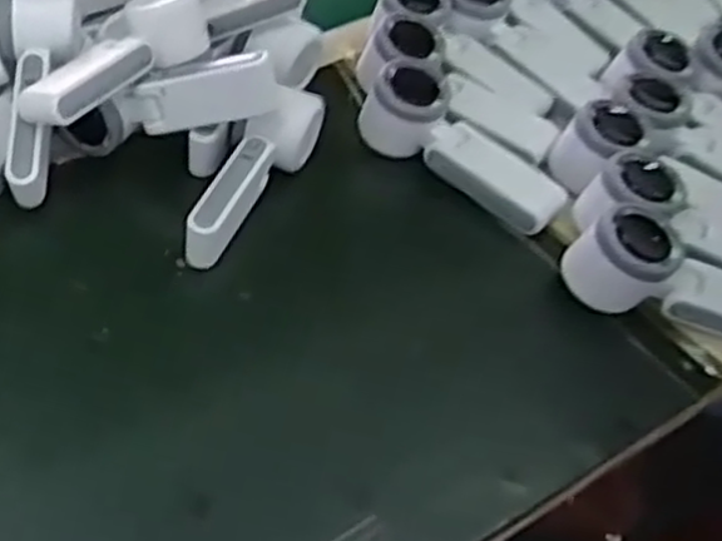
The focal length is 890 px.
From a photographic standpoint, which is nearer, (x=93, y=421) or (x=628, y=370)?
(x=93, y=421)

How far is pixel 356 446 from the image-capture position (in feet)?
1.822

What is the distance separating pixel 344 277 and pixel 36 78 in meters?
0.254

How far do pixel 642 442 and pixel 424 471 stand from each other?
5.29 inches

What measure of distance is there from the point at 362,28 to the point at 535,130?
0.180 meters

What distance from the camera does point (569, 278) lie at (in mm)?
648

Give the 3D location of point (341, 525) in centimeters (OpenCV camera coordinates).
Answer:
(-1.2, 14.9, 51.5)

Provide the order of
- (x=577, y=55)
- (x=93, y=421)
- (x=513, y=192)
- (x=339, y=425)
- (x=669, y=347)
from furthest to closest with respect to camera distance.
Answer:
(x=577, y=55), (x=513, y=192), (x=669, y=347), (x=339, y=425), (x=93, y=421)

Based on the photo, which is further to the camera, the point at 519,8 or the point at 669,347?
the point at 519,8

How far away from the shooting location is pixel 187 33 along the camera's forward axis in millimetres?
660

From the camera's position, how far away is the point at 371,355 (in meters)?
0.585

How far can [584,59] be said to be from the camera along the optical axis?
817 mm

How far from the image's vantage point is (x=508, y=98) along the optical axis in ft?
2.605

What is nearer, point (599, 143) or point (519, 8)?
point (599, 143)

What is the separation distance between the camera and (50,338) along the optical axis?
0.540m

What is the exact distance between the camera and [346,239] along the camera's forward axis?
0.659m

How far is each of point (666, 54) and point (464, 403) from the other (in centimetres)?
36.3

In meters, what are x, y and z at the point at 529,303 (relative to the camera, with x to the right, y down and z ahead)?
(0.109, 0.024, 0.632)

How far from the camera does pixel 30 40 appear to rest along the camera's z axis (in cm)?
61.8

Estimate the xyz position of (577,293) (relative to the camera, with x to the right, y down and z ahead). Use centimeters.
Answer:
(14.1, 1.8, 64.4)

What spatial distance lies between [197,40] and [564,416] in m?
0.372

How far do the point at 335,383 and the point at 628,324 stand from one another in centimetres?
20.4

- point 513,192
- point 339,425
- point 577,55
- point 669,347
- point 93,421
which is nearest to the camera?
point 93,421
